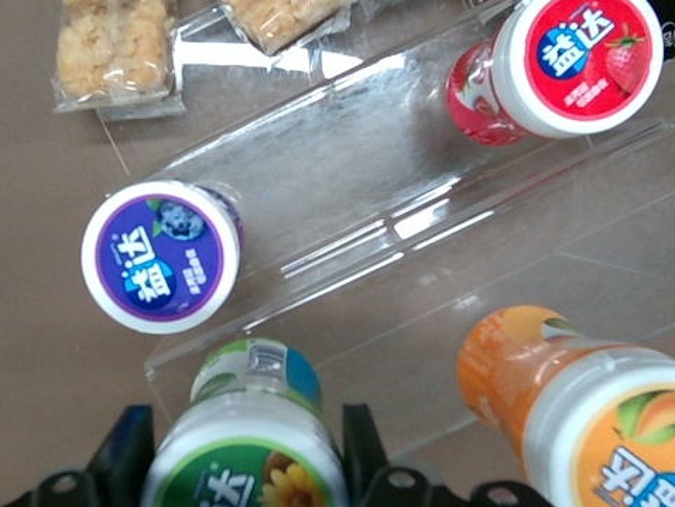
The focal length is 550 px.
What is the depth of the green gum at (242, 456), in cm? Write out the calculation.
Physical span ≈ 4.3 cm
Edge pixels: (156, 456), (338, 456)
Span in the image = 338 - 156 = 182 px
Depth = focal length · physical span / span in the image = 550 · 4.3 / 182 = 13.0 cm
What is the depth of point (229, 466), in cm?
12.6
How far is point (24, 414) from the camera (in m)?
0.368
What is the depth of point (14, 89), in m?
0.354
